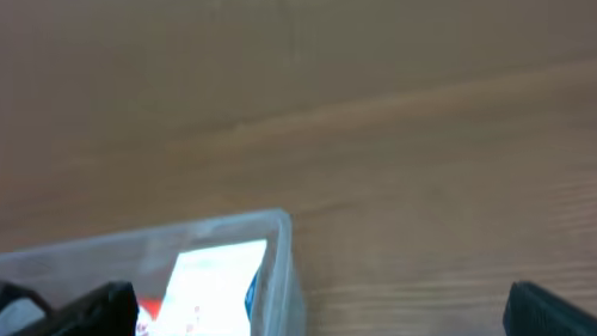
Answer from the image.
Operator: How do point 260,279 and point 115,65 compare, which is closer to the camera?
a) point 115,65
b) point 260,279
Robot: b
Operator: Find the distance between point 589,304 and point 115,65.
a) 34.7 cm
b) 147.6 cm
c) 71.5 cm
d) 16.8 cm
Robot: c
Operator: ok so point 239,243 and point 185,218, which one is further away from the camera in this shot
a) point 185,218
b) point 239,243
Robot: a
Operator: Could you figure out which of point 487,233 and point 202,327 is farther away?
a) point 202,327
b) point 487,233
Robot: b
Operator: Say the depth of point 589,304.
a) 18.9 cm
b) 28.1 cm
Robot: b
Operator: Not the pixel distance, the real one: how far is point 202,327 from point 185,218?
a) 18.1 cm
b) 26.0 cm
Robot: b
